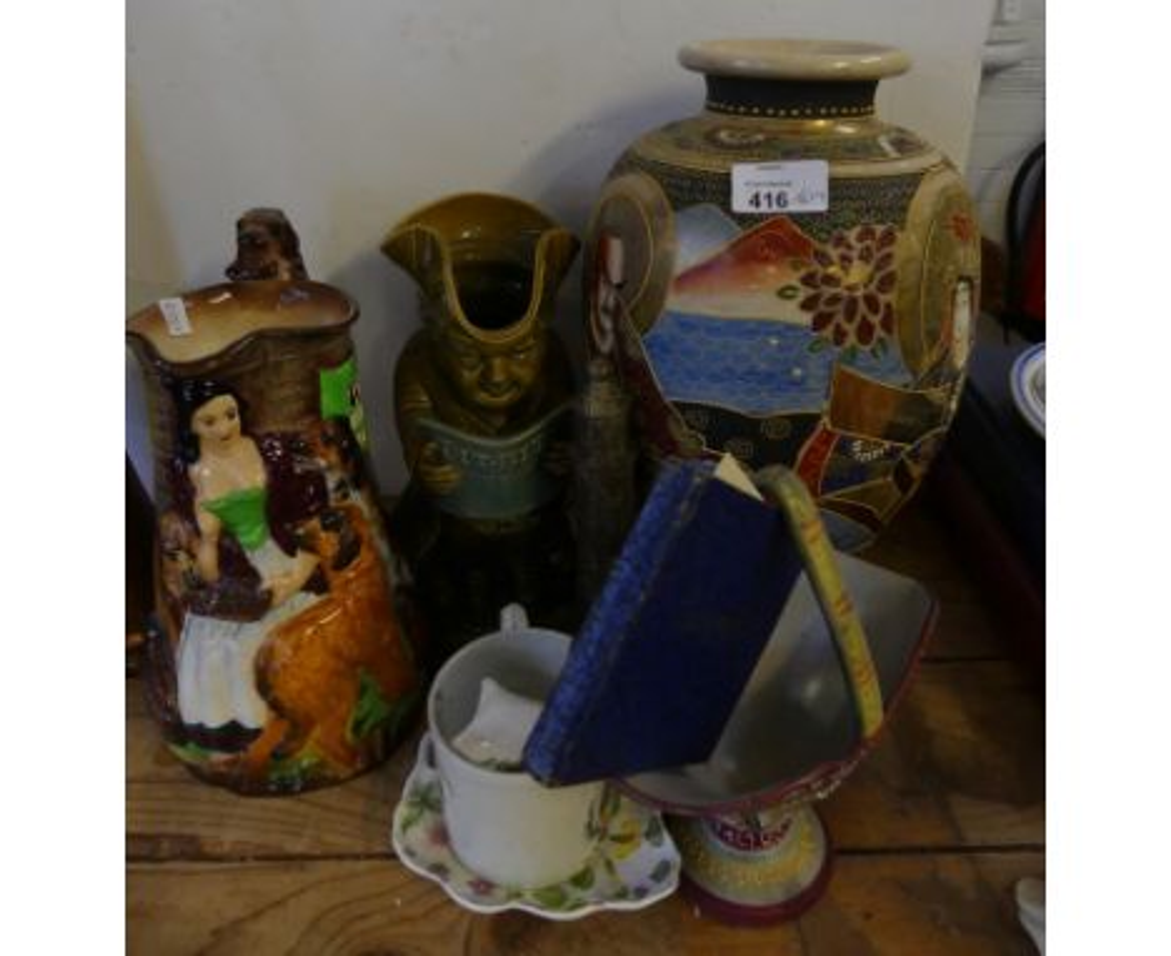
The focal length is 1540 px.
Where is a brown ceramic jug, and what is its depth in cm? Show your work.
Location: (268, 541)
Edge pixels: (238, 261), (294, 792)
Apparent size = sqrt((294 - 238)**2 + (792 - 261)**2) = 534 px
Actual size ~ 24.5 cm
Depth = focal length * actual size / apparent size = 1540 * 24.5 / 534 = 70.7 cm
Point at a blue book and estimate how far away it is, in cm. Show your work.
Location: (669, 634)
Edge pixels: (579, 782), (751, 496)
Apparent size = sqrt((751 - 579)**2 + (782 - 496)**2) = 334 px
Actual size ~ 12.7 cm
Depth = focal length * actual size / apparent size = 1540 * 12.7 / 334 = 58.6 cm
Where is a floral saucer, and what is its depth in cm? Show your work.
Location: (586, 892)
Edge pixels: (391, 834), (676, 877)
Apparent size = sqrt((676 - 391)**2 + (877 - 834)**2) = 288 px
Actual size ~ 13.1 cm
Depth = focal length * actual size / apparent size = 1540 * 13.1 / 288 = 70.0 cm
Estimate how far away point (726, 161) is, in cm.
72.3
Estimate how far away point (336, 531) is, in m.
0.72
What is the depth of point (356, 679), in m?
0.74
